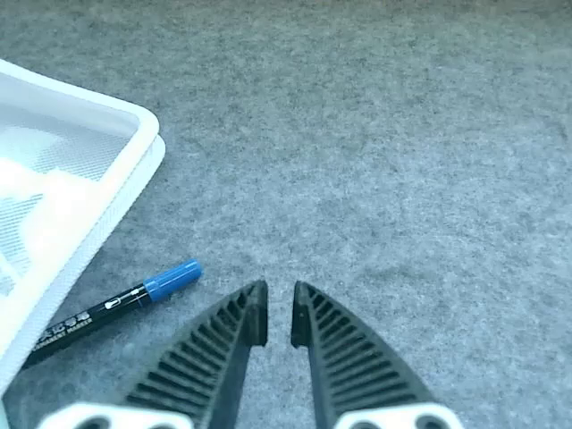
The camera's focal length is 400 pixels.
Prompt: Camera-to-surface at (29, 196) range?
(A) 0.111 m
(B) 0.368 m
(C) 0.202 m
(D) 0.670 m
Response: (C) 0.202 m

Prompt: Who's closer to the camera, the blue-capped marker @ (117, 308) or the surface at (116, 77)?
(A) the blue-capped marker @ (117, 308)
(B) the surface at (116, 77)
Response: (A) the blue-capped marker @ (117, 308)

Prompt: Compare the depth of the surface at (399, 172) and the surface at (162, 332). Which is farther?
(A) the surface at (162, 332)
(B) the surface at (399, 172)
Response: (B) the surface at (399, 172)

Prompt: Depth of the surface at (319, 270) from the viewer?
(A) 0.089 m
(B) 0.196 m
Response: (B) 0.196 m

